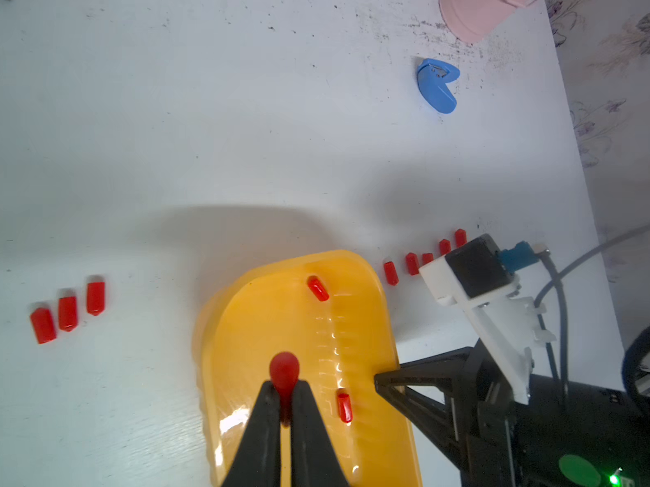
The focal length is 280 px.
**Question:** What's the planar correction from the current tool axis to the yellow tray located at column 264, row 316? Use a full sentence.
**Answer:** The alignment correction needed for the yellow tray located at column 264, row 316 in the tool frame is 2.4 cm to the left and 9.0 cm down.

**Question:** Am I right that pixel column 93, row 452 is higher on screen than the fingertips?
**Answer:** No.

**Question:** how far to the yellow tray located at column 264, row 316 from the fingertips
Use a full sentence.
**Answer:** Measured from the fingertips, the yellow tray is 16.5 cm away.

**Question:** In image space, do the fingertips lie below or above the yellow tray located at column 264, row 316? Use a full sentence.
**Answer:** In the image, the fingertips are below the yellow tray located at column 264, row 316.

